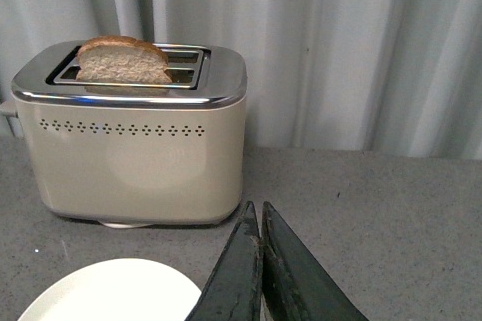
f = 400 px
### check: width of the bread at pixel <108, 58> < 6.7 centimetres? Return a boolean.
True

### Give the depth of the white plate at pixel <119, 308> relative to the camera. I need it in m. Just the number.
0.392

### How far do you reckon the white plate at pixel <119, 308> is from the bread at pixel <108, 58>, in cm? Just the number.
25.0

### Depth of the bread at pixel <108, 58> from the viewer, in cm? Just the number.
40.5

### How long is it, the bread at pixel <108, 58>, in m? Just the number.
0.093

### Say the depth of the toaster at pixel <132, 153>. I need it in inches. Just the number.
16.5

